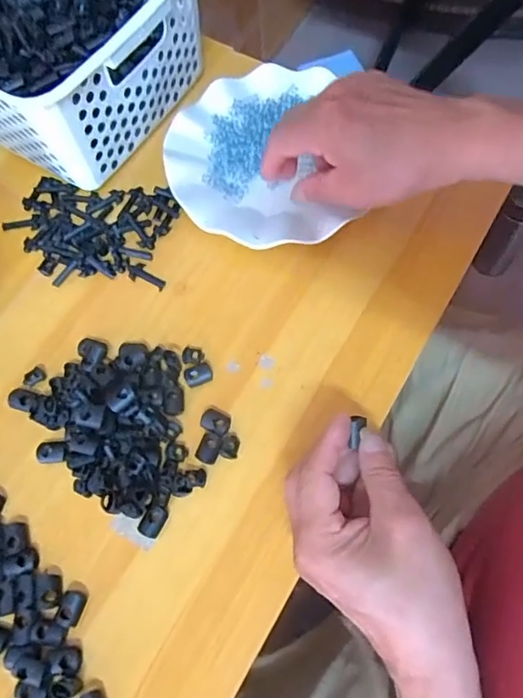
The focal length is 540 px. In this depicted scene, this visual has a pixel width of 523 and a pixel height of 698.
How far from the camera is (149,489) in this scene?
0.365 m

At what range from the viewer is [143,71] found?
0.435 meters

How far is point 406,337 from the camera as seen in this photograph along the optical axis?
400 mm

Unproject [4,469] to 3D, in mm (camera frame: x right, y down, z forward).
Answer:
(-184, 86, 389)

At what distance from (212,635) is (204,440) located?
123mm

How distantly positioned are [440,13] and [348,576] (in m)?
1.461

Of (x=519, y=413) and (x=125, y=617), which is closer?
(x=125, y=617)

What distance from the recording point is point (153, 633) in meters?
0.342

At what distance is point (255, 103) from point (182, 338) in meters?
0.230

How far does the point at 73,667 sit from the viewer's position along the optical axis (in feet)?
1.084

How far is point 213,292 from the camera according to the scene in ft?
1.414

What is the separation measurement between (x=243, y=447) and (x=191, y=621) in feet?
0.375

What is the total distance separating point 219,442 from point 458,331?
0.776 feet

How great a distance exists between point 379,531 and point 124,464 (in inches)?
7.06

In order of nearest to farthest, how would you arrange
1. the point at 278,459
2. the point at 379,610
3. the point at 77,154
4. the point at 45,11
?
the point at 379,610 < the point at 278,459 < the point at 77,154 < the point at 45,11

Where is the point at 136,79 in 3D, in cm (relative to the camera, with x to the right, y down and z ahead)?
(-10.0, -21.6, 43.3)

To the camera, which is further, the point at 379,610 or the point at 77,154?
the point at 77,154

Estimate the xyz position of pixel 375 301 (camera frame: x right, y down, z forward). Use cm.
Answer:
(8.5, -3.5, 39.9)

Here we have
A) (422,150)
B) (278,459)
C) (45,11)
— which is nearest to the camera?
(422,150)

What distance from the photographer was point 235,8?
1297 millimetres

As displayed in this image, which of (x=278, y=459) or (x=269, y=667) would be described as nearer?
(x=278, y=459)

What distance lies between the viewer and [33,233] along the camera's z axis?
0.462 m

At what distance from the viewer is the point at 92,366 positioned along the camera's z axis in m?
0.393
